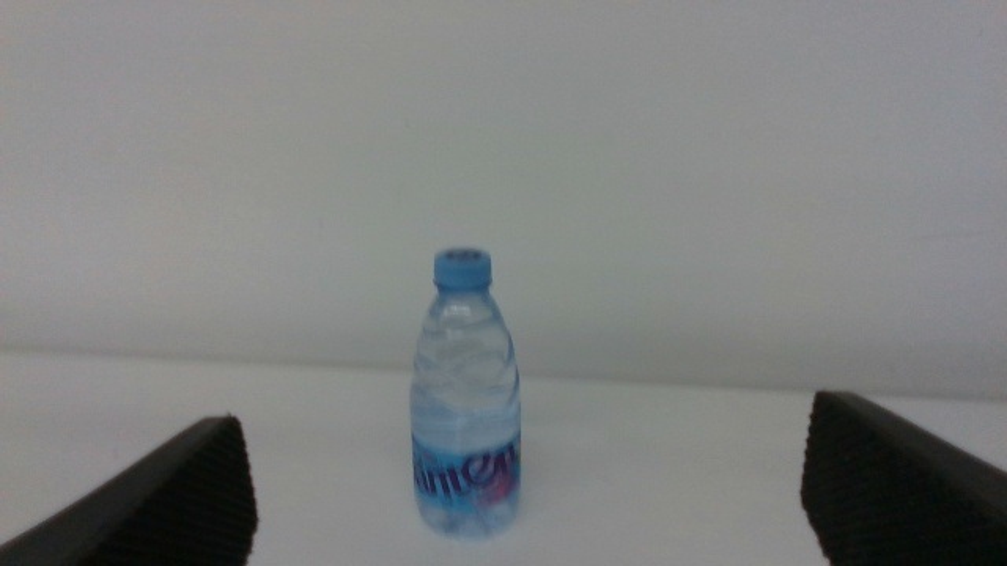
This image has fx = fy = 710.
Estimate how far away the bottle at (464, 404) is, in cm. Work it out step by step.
Physical span ≈ 16.6 cm
Edge pixels: (464, 249), (464, 536)
Span in the image = 536 - 249 = 287 px
Depth = focal length × physical span / span in the image = 710 × 16.6 / 287 = 41.1 cm
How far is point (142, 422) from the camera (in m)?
0.529
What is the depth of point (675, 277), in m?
0.615
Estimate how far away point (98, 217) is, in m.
0.632
